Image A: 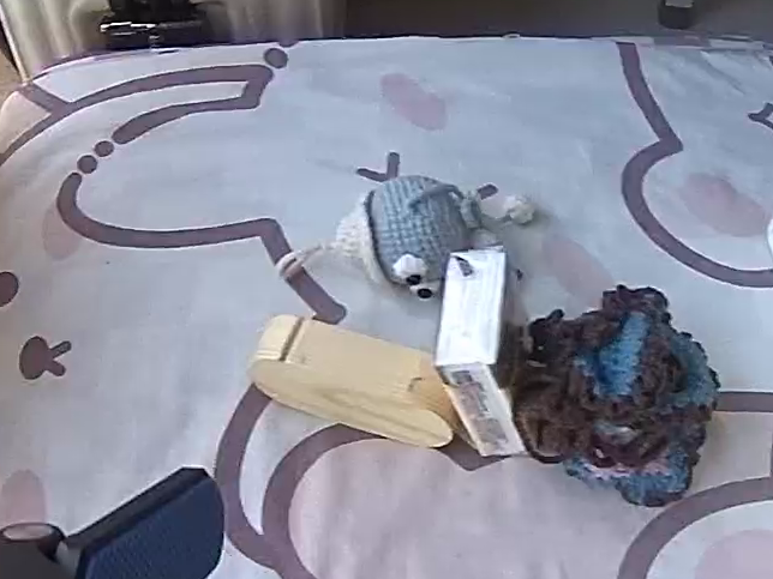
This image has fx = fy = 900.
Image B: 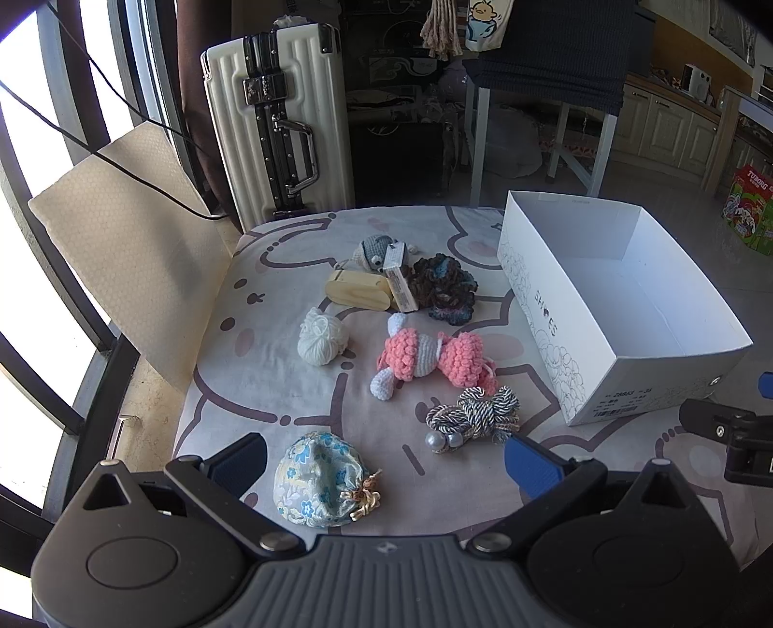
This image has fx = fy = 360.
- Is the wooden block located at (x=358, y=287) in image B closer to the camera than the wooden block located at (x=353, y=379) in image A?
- No
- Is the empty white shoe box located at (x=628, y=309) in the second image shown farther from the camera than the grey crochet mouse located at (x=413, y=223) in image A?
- Yes
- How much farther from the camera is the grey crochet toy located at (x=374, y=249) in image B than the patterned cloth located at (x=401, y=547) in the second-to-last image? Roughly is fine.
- 6 inches
